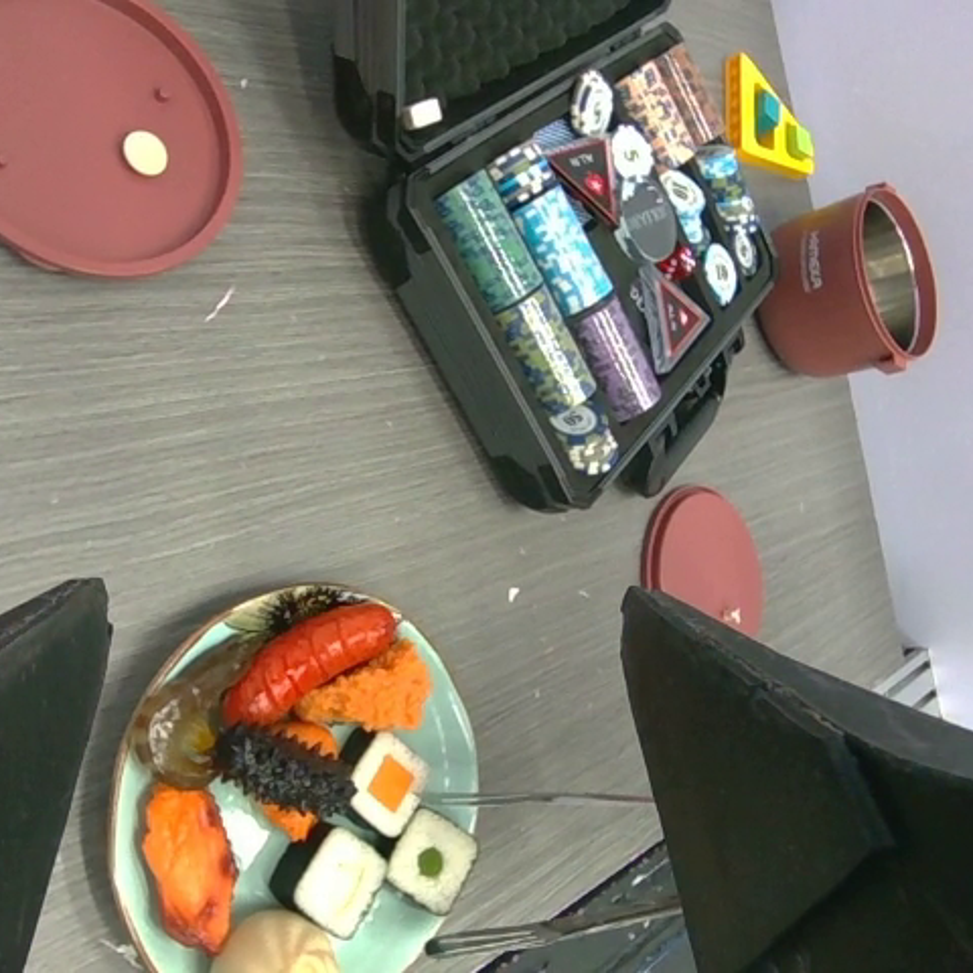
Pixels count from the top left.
If the sushi roll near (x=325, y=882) and the red inner lid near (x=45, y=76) swapped places, which way would the sushi roll have to move across the image, left or right?
A. left B. right
Answer: A.
Would you need to add to the red inner lid's x-coordinate to reach the centre's x?
A. yes B. no
Answer: A.
To get the sushi roll more centred, should the arm rotate the camera a bit left?
A. no B. yes
Answer: B.
If a printer prints this photo starting from its top edge, which of the red inner lid or the sushi roll gets printed first?
A. the sushi roll B. the red inner lid
Answer: B.
